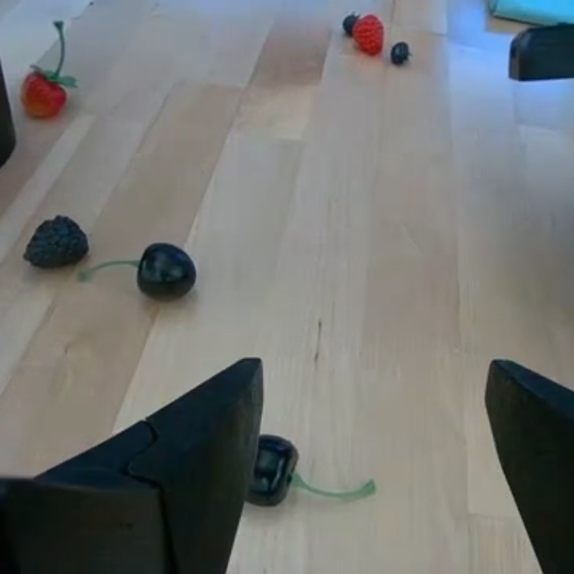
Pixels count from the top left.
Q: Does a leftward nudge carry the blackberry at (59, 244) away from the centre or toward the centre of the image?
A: away from the centre
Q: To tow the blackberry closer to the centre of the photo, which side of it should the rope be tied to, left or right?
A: right
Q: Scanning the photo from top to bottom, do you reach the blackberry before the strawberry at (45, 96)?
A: no
